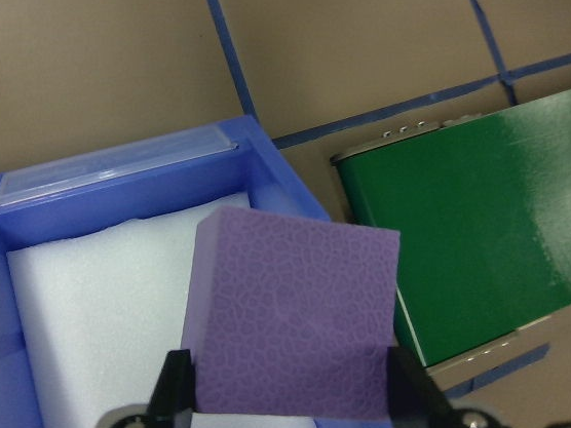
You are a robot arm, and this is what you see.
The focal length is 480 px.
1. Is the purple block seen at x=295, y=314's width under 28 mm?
No
